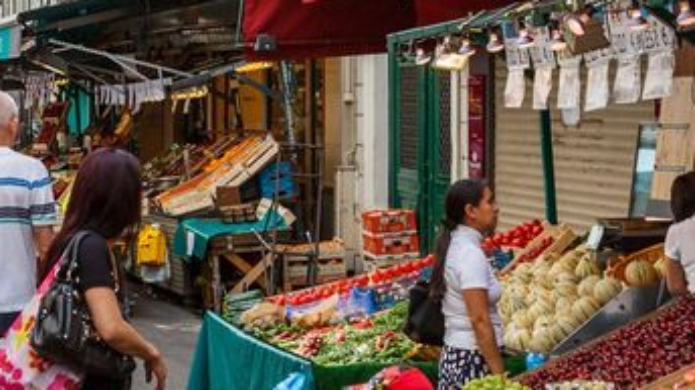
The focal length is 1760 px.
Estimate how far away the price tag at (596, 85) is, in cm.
889.1
